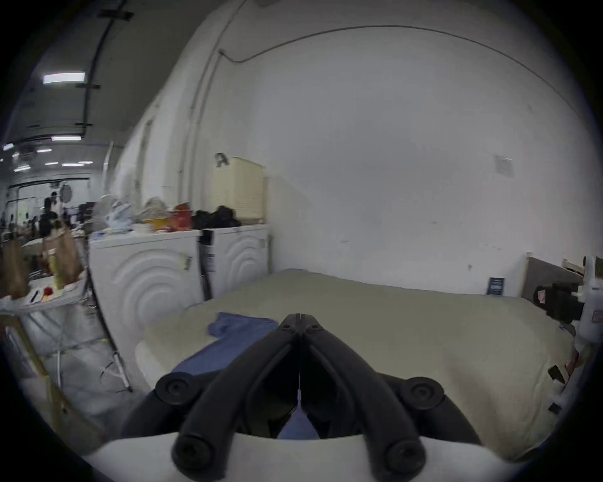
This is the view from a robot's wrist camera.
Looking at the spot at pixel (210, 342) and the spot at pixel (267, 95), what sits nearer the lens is the spot at pixel (210, 342).
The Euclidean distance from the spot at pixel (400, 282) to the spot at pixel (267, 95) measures 82.5 in.
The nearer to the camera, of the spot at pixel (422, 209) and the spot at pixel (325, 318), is the spot at pixel (325, 318).
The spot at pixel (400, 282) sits 44.1 in from the camera.
